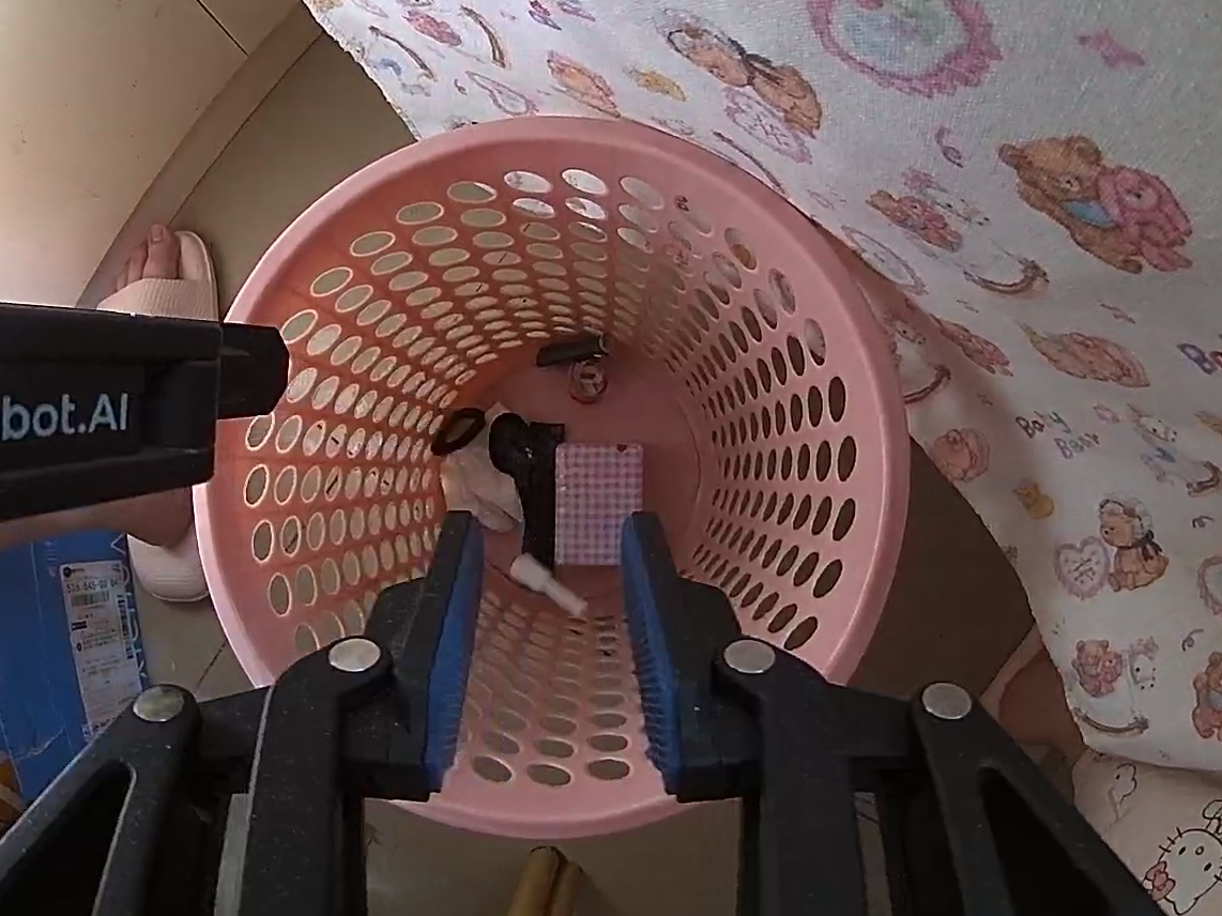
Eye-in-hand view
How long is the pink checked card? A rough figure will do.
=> 72 mm
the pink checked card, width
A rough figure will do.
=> 51 mm
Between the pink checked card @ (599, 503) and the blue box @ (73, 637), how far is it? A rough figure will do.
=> 390 mm
